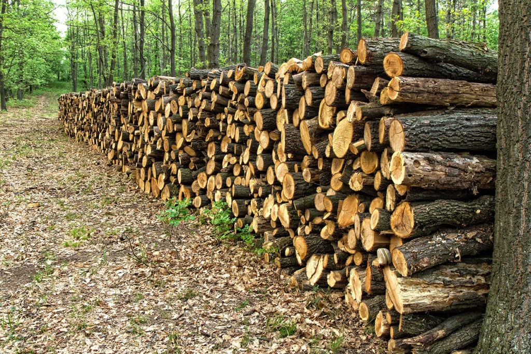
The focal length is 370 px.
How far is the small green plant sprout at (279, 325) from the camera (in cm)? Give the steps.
Edge pixels: (266, 318), (294, 333)
Real size ~ 33.7 cm
Size in pixels = sqrt((294 - 266)**2 + (333 - 318)**2) = 32 px
Depth = focal length * real size / size in pixels = 370 * 33.7 / 32 = 389.7 cm
